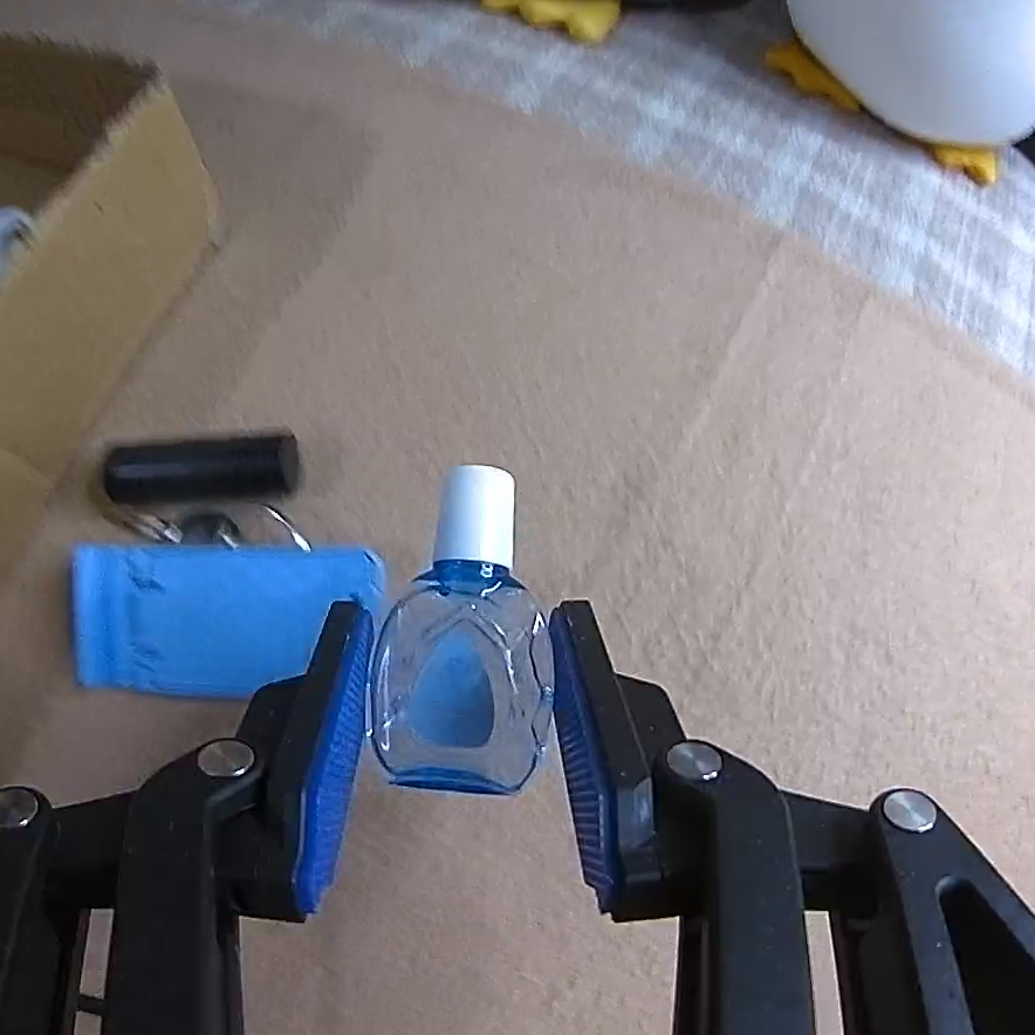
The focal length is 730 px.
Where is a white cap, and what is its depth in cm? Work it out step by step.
Position in the image: (477, 498)
Opposite edges: (439, 511), (513, 517)
Size in pixels = sqrt((513 - 439)^2 + (517 - 511)^2) = 74 px
True size ≈ 1.2 cm
Distance from the camera = focal length * true size / size in pixels = 730 * 1.2 / 74 = 11.8 cm
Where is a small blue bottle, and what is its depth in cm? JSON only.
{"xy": [464, 650], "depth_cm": 11.0}
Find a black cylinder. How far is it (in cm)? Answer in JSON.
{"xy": [210, 465], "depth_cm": 17.2}
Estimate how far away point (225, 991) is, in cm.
4.5
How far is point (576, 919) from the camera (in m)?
0.138
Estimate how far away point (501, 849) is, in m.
0.146
